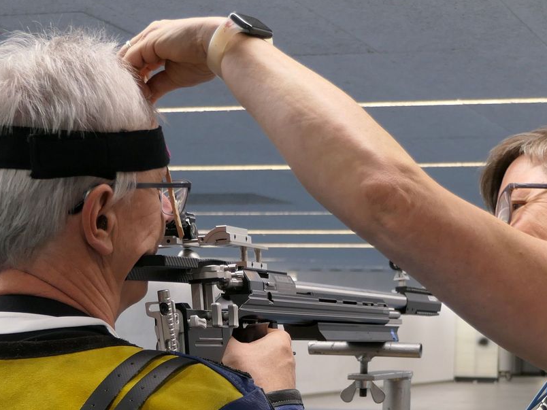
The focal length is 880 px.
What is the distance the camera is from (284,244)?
48.9 ft

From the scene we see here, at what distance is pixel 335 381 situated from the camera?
61.4 feet

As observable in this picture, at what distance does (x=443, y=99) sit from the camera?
5.92m

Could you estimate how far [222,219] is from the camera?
485 inches

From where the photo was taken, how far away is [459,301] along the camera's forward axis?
1.01m

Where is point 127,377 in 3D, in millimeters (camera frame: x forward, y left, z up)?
(1074, 176, -209)

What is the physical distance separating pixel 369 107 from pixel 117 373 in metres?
5.28

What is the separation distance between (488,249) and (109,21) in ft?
12.8

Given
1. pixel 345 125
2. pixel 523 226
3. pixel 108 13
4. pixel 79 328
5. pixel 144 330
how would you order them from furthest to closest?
pixel 144 330, pixel 108 13, pixel 523 226, pixel 79 328, pixel 345 125

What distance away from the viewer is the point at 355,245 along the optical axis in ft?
47.3

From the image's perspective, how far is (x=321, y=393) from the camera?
18.3 m

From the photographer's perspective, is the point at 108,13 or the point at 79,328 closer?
the point at 79,328

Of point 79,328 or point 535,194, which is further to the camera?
point 535,194

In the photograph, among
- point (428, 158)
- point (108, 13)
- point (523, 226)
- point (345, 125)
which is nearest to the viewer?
point (345, 125)

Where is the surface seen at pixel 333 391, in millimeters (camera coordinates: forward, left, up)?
(18856, -1301, -4034)

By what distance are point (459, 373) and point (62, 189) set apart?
84.2 feet

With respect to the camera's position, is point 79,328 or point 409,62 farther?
point 409,62

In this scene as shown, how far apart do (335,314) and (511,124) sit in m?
4.53

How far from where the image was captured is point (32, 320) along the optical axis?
1.17 meters

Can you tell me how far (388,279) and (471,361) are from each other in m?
7.70

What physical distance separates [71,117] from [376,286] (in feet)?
62.8

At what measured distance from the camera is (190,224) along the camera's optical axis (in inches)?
63.6

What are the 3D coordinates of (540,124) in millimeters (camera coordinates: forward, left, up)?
(6540, -2023, 615)
